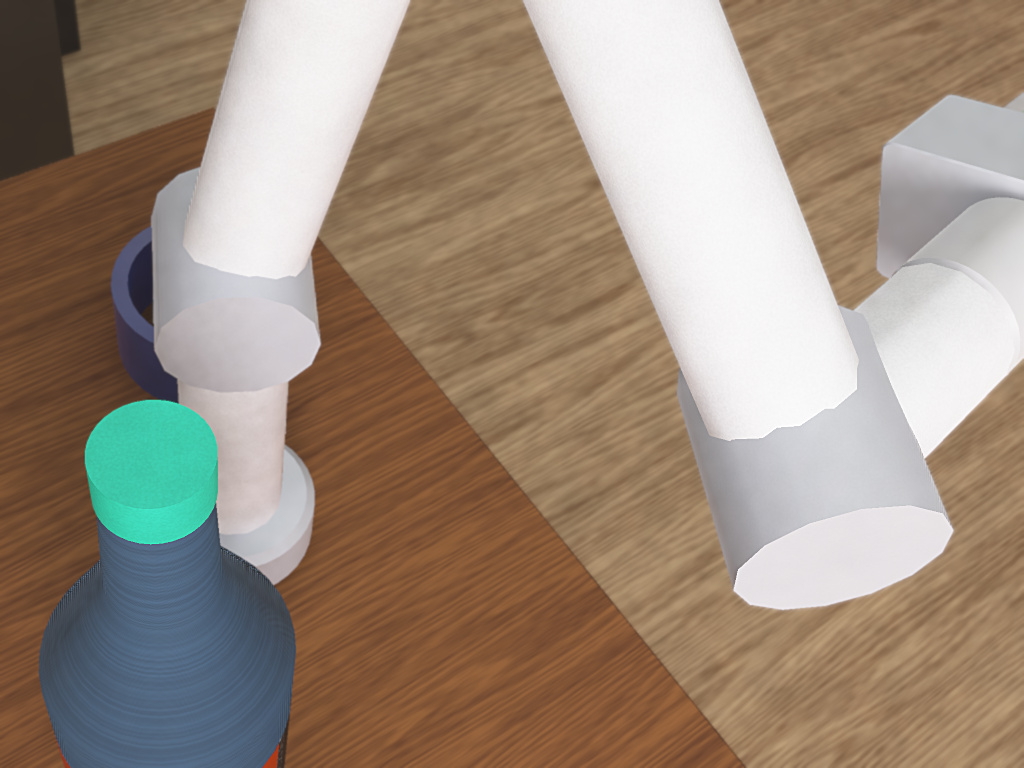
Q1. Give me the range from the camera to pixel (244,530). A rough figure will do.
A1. About 59cm

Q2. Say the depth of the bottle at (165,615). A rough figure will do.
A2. About 34cm

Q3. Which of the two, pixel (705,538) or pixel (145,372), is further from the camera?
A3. Pixel (705,538)

